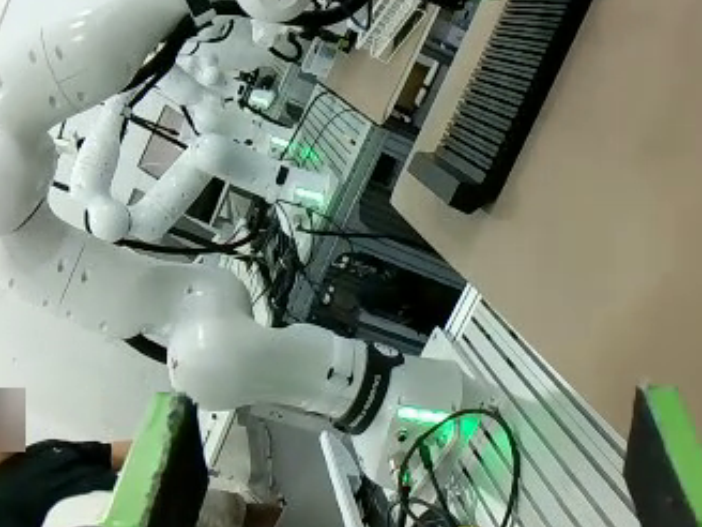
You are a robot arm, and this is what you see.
Along the camera's viewing axis, pixel (296, 495) is one hundred thirty-two centimetres out.
Pixel (319, 181) lies at a distance from pixel (602, 67) of about one hundred forty-three centimetres.
Of pixel (300, 474) and pixel (313, 281), the one farther from the camera is pixel (313, 281).
The depth of pixel (619, 326) is fifty-seven centimetres.
Pixel (313, 281) and pixel (369, 54) are sixty-eight centimetres apart.
Looking at pixel (319, 181) and pixel (602, 67), the camera sits closer to pixel (602, 67).
The real-world distance between pixel (619, 326) and pixel (300, 474) is approximately eighty-eight centimetres.
From the lens, pixel (369, 54) is about two hundred nineteen centimetres away.
